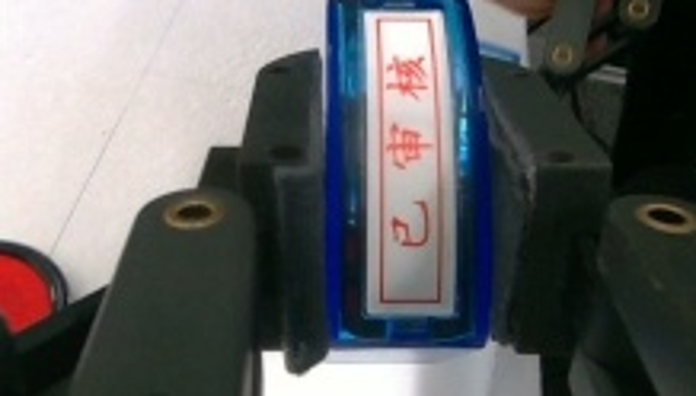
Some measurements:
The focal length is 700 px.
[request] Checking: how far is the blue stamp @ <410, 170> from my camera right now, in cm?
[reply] 9.9
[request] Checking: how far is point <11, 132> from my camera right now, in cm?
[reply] 31.6
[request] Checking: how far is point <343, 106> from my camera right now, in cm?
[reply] 10.1
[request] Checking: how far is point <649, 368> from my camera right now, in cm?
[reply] 6.8
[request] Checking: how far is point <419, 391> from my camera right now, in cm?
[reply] 26.0
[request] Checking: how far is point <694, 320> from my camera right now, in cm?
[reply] 6.4
